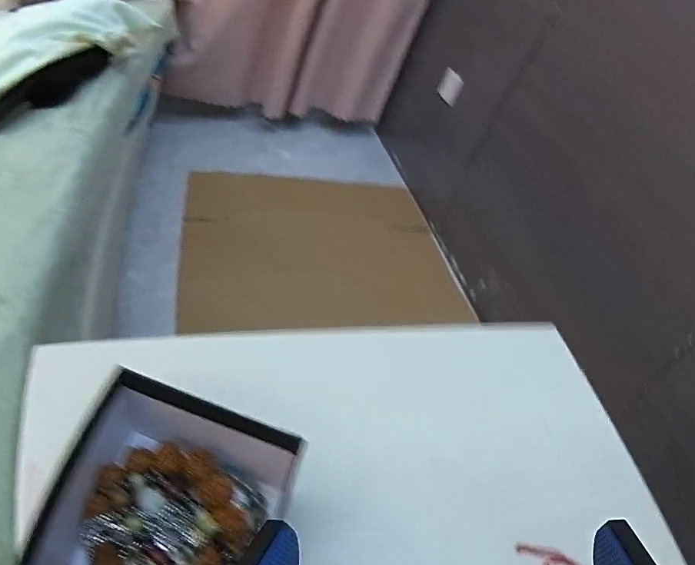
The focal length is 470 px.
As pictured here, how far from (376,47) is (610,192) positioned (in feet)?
3.279

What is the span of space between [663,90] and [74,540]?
0.900 meters

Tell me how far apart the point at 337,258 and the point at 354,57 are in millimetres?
768

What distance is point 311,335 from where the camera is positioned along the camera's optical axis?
0.328 metres

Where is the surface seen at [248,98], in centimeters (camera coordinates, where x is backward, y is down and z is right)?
(-151.3, -63.7, -35.2)

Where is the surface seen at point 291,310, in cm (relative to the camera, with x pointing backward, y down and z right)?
(-94.9, 5.3, -11.2)

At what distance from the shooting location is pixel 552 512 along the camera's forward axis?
0.259 metres

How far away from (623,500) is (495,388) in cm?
13.1

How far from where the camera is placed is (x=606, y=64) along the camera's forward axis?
2.425 feet

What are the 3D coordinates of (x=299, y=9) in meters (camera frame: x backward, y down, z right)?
(-1.254, -0.828, -0.182)

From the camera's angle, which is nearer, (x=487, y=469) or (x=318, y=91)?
(x=487, y=469)

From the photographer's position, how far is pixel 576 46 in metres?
0.810

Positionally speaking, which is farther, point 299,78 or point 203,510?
point 299,78

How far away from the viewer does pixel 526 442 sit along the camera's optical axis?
29.9 cm

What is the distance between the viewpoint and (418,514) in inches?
9.59

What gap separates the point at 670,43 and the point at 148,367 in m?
0.863

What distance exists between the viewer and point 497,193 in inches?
40.55

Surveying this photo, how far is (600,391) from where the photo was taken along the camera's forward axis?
71.2cm

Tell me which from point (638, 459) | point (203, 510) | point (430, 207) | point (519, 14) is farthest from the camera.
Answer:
point (430, 207)

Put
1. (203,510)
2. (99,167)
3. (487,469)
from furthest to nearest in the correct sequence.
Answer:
(99,167), (487,469), (203,510)

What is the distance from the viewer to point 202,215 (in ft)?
3.666

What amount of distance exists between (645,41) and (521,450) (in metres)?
0.777
